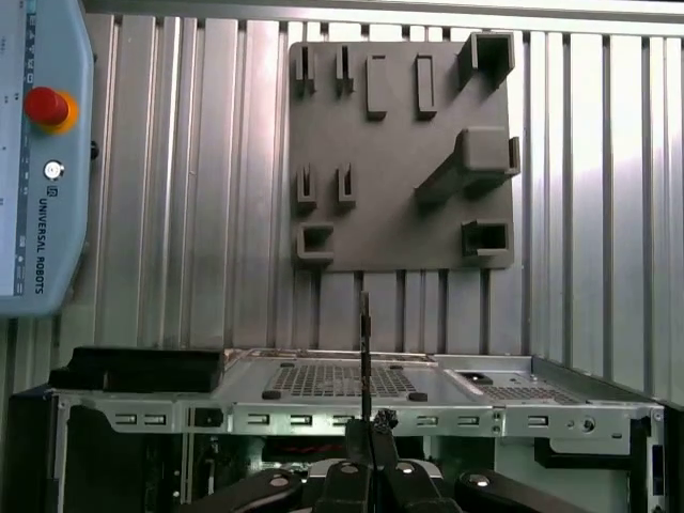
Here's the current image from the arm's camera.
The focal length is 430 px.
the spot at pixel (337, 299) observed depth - 0.39 metres
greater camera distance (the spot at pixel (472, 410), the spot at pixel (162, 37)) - the spot at pixel (162, 37)
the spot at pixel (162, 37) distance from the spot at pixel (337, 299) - 0.30 metres
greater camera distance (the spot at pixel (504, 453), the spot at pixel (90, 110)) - the spot at pixel (90, 110)
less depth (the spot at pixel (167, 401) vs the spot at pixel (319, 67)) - the spot at pixel (167, 401)
